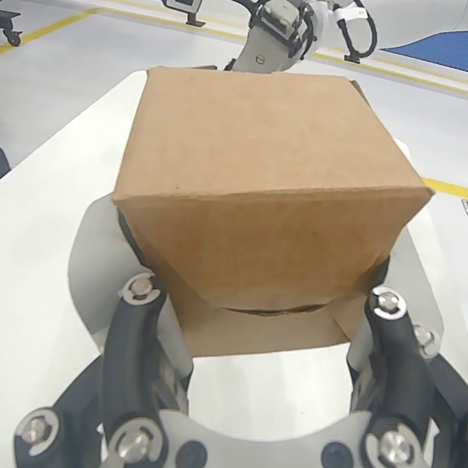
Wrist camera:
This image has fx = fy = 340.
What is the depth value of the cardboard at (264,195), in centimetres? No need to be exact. Around 8 cm.
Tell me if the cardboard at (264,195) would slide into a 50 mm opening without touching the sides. No.
